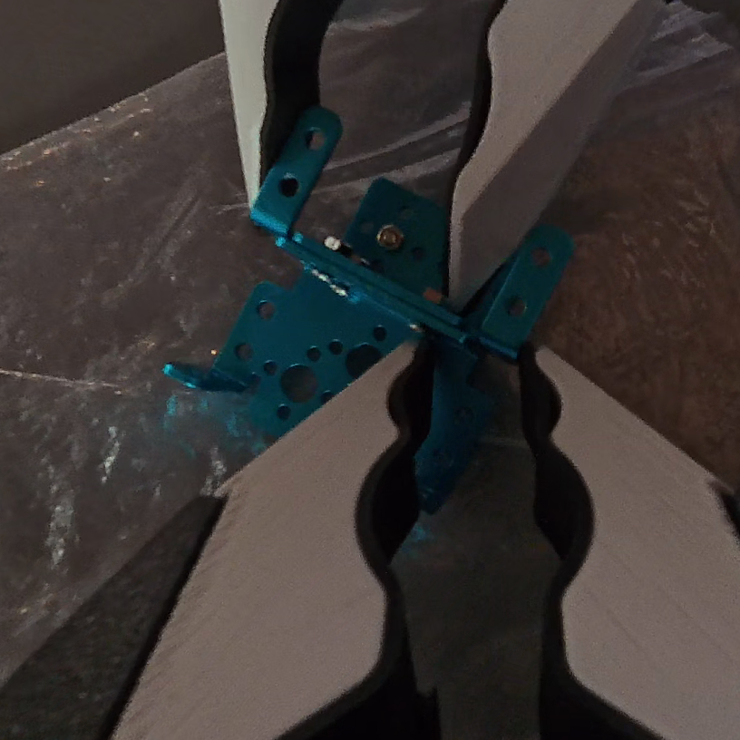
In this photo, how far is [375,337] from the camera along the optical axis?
0.16m

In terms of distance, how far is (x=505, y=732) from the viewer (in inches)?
5.43

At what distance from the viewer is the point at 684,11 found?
0.20m

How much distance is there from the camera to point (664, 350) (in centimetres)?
16.5

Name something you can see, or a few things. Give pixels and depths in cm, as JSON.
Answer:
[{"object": "blue metal bracket assembly", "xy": [333, 349], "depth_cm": 16.1}]

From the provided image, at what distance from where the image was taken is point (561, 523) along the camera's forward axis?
102 millimetres

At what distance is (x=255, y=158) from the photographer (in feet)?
0.48

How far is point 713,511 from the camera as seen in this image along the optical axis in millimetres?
85
